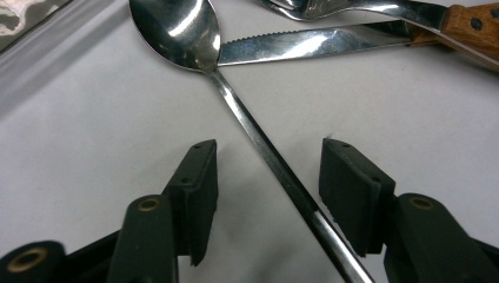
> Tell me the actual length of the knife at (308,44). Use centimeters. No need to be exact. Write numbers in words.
ten centimetres
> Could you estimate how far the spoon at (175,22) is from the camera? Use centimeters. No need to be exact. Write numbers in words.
twelve centimetres
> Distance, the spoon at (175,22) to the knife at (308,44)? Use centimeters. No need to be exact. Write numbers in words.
six centimetres
